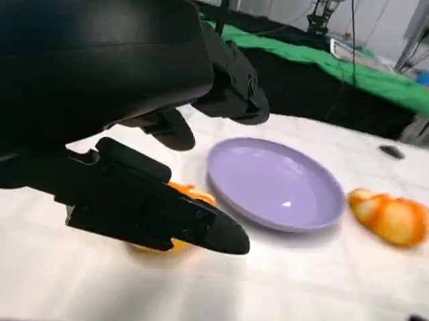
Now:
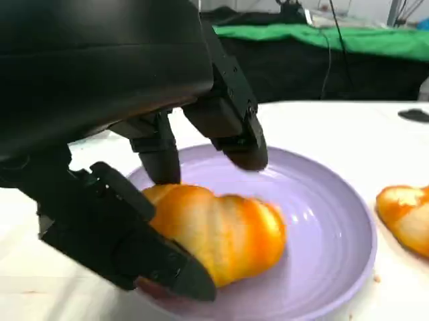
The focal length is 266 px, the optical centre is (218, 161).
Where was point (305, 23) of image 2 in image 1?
[328, 52]
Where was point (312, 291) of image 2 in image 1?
[309, 226]
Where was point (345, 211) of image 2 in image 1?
[331, 195]
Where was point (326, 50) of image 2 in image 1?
[340, 82]
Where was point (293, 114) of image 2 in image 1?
[306, 128]
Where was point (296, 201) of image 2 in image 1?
[304, 185]
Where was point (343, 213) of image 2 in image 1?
[330, 196]
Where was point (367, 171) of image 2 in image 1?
[348, 179]
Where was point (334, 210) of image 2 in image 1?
[325, 194]
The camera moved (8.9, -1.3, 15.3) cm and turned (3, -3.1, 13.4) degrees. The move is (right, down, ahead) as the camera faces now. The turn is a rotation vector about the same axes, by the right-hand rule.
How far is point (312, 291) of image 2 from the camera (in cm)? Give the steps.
Match in image 1: (309, 226)
Lens distortion: small
Corrected for the turn = (309, 226) rotated by (-3, 3.1, -13.4) degrees = (341, 217)
Shift in y = 217 − 291 = -74 px
Pixels from centre = 217 − 161 = 56 px
Depth = (focal length × move down − pixels from centre × move ahead) / shift = (266 × (-1.3) − 56 × 15.3) / (-74) = (-345.8 − 856.8) / (-74) = -1202.6 / (-74) = 16.3 cm
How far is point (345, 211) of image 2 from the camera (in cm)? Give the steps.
Match in image 1: (331, 195)
Lens distortion: small
Corrected for the turn = (331, 195) rotated by (-3, 3.1, -13.4) degrees = (356, 180)
Shift in y = 180 − 211 = -31 px
Pixels from centre = 180 − 161 = 19 px
Depth = (focal length × move down − pixels from centre × move ahead) / shift = (266 × (-1.3) − 19 × 15.3) / (-31) = (-345.8 − 290.7) / (-31) = -636.5 / (-31) = 20.5 cm
